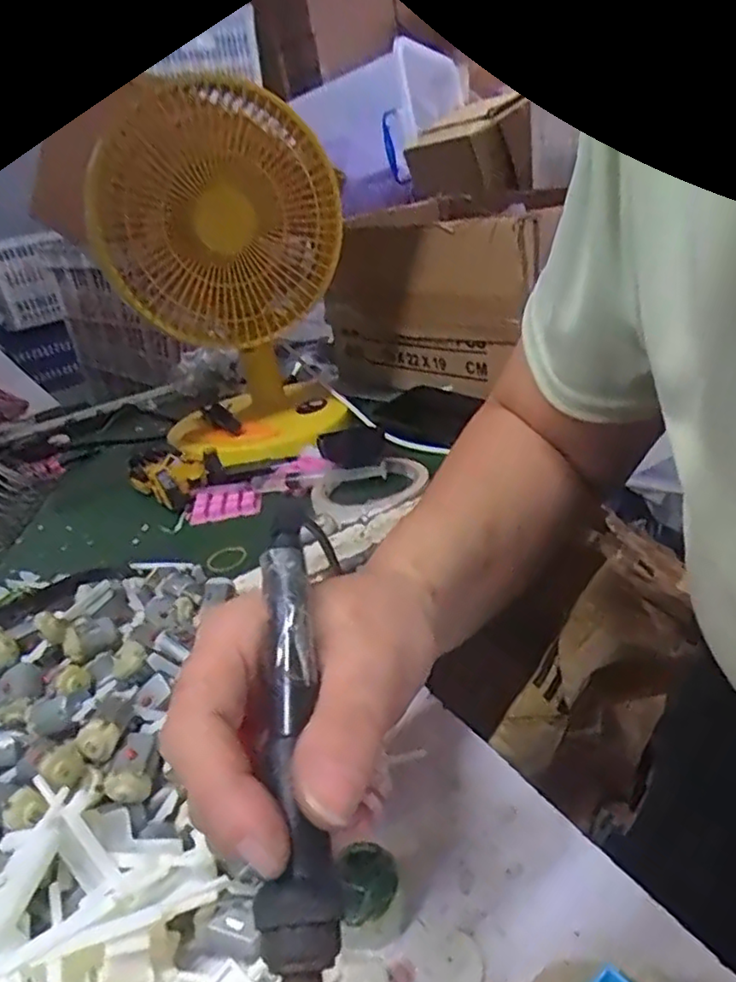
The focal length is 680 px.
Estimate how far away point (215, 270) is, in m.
0.549
